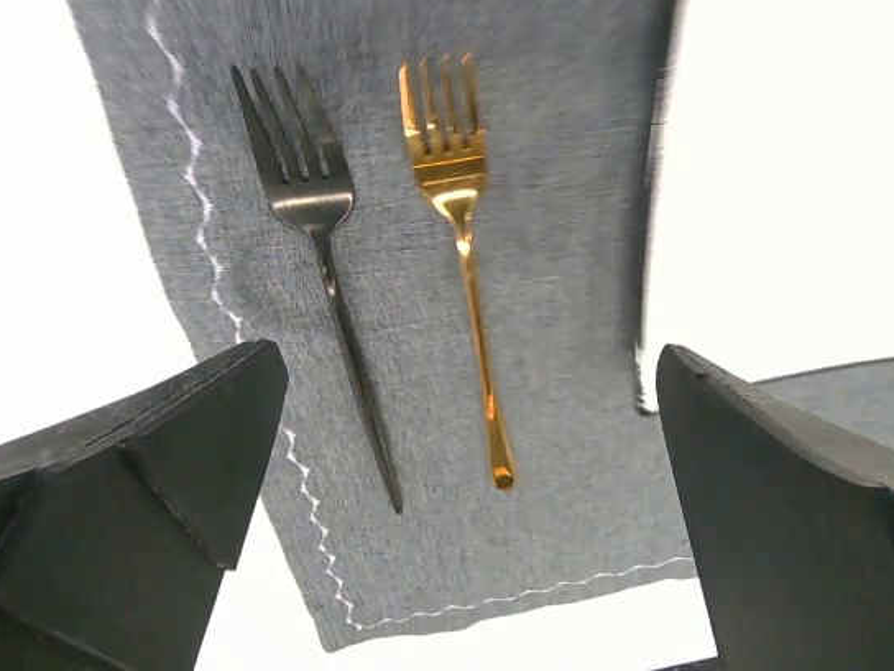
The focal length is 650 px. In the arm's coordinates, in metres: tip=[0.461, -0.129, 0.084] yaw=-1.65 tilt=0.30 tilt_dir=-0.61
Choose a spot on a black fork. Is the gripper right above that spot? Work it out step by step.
Black fork: pixel (324, 260)
Where the gripper would land: (440, 200)
Gap right in the image ≈ -0.040 m
Gap up in the image ≈ -0.019 m
Image right, in the arm's axes = (cos(yaw), sin(yaw)) = (cos(-1.65), sin(-1.65)) = (-0.079, -0.997)
Image up, in the arm's axes = (-sin(yaw), cos(yaw)) = (0.997, -0.079)
Move = gap right × image right + gap up × image up = -0.040 × (-0.079, -0.997) + (-0.019) × (0.997, -0.079) = (-0.016, 0.041) m
New position = tip + move = (0.461, -0.129) + (-0.016, 0.041) = (0.445, -0.088) m
Distance to move = √((-0.016)² + 0.041²) = 0.044 m
Lined up (within 0.02 m)? 0.044 ≥ 0.02, so no
